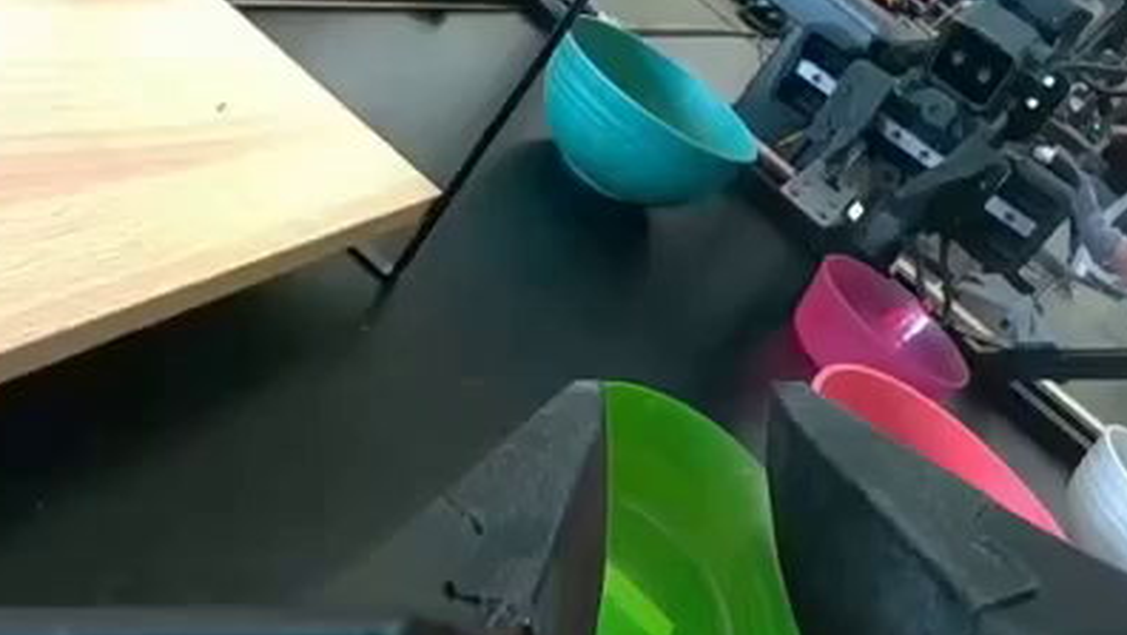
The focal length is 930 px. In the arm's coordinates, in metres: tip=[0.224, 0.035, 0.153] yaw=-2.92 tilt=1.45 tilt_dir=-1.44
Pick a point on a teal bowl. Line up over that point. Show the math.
Teal bowl: at (650, 138)
Where the gripper would land: below the image
Gap right in the image: about 0.086 m
Gap up in the image: about 0.416 m
Image right, in the arm's axes = (cos(yaw), sin(yaw)) = (cos(-2.92), sin(-2.92)) = (-0.976, -0.220)
Image up, in the arm's axes = (-sin(yaw), cos(yaw)) = (0.220, -0.976)
Move = gap right * image right + gap up * image up = 0.086 * (-0.976, -0.220) + 0.416 * (0.220, -0.976) = (0.008, -0.425) m
Target = tip + move = (0.224, 0.035) + (0.008, -0.425) = (0.232, -0.390) m
Distance to move = sqrt(0.008^2 + (-0.425)^2) = 0.425 m
Lined up before moving (within 0.02 m)? 0.425 >= 0.02, so no
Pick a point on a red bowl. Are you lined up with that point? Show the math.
Red bowl: at (855, 380)
Where the gripper would land: below the image
Gap right in the image: about 0.187 m
Gap up in the image: about 0.252 m
Image right, in the arm's axes = (cos(yaw), sin(yaw)) = (cos(-2.92), sin(-2.92)) = (-0.976, -0.220)
Image up, in the arm's axes = (-sin(yaw), cos(yaw)) = (0.220, -0.976)
Move = gap right * image right + gap up * image up = 0.187 * (-0.976, -0.220) + 0.252 * (0.220, -0.976) = (-0.127, -0.287) m
Target = tip + move = (0.224, 0.035) + (-0.127, -0.287) = (0.097, -0.252) m
Distance to move = sqrt((-0.127)^2 + (-0.287)^2) = 0.314 m
Lined up (within 0.02 m)? 0.314 >= 0.02, so no
